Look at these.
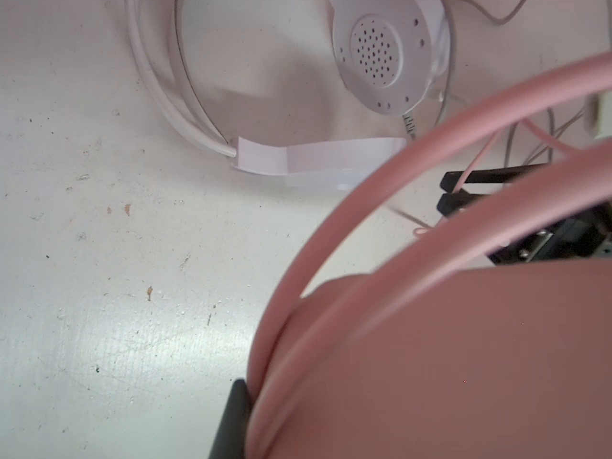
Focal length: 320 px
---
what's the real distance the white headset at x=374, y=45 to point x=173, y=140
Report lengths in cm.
16.6 centimetres
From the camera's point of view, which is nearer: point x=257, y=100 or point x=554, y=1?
point x=257, y=100
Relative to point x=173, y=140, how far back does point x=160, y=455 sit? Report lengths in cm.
3.6 centimetres
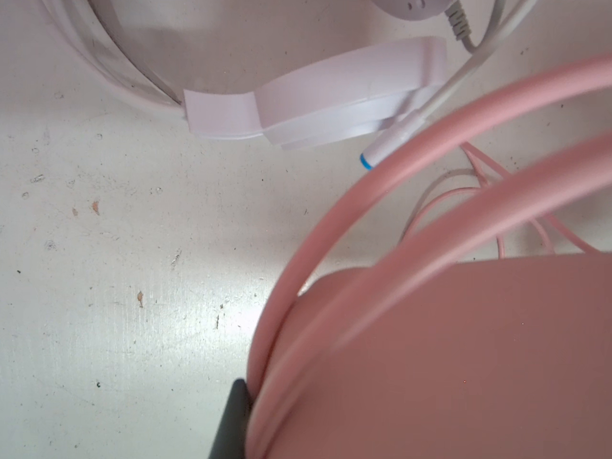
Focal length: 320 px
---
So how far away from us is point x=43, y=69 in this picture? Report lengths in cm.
15.8 centimetres
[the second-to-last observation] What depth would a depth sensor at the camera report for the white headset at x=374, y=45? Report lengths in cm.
25.0 centimetres
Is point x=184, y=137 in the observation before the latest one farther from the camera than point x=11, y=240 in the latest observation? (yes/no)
yes
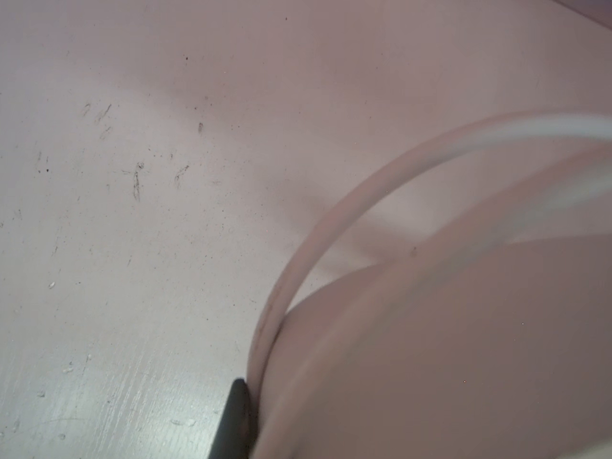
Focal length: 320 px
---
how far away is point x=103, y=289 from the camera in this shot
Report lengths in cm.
18.6 centimetres
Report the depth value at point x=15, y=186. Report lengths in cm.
16.8 centimetres
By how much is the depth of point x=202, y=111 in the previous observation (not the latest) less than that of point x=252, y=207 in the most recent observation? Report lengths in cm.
6.0 centimetres
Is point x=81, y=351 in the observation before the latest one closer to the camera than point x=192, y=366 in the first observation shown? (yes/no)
yes
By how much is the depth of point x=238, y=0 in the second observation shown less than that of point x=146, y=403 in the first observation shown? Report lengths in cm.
5.8 centimetres
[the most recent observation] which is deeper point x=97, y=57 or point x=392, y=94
point x=392, y=94
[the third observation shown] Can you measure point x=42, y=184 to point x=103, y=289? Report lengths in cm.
7.1 centimetres
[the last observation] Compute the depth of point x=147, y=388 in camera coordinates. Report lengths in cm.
19.8 centimetres
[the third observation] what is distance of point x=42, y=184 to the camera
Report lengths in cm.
17.2 centimetres
